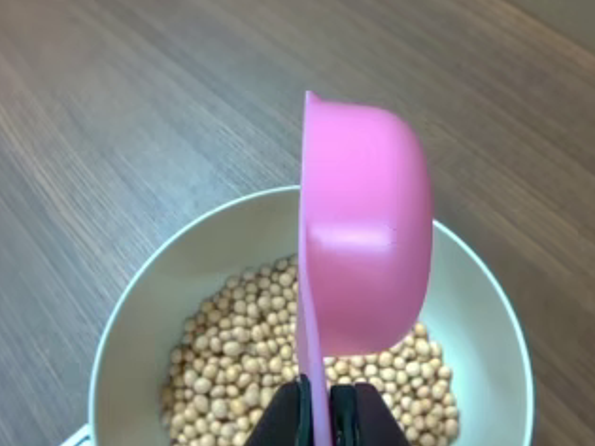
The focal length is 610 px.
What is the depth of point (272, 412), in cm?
8.0
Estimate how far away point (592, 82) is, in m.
0.451
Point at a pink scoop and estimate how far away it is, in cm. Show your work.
Pixel: (367, 197)
Endpoints: (298, 248), (431, 250)
Size in the image = √((431 - 298)² + (250 - 248)²) = 133 px
Actual size ≈ 2.4 cm
Distance from the camera = focal length × actual size / size in the image = 610 × 2.4 / 133 = 11.0 cm
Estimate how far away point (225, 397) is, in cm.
26.9
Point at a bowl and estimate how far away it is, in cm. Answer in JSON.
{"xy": [246, 233], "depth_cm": 28.7}
